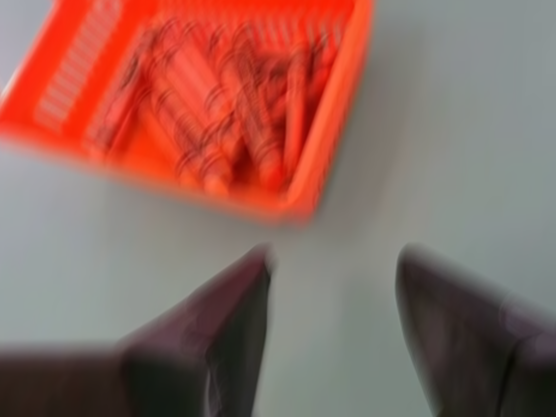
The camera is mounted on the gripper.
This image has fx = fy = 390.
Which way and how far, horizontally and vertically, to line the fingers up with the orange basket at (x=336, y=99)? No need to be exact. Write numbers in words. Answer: zero centimetres right, four centimetres up
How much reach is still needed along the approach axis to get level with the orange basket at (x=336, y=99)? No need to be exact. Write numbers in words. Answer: four centimetres
